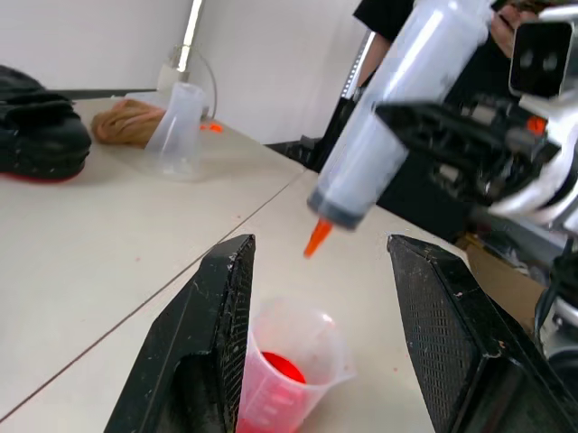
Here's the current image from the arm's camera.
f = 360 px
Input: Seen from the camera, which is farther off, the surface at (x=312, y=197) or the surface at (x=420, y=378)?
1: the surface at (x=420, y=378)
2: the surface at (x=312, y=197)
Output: 2
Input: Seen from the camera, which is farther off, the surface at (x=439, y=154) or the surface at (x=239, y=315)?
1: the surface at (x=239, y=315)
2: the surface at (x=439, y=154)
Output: 2
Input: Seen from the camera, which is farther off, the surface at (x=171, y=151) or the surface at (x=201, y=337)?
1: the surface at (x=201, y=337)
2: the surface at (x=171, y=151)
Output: 2
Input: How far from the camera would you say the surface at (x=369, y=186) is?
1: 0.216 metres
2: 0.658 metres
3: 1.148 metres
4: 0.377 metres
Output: 1
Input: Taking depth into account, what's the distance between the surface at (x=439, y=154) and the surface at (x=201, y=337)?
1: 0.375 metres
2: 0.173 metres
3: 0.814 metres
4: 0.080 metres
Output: 2
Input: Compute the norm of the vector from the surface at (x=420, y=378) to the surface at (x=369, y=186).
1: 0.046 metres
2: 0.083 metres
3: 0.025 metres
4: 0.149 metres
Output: 4
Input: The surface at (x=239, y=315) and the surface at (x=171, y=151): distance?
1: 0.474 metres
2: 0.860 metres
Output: 1
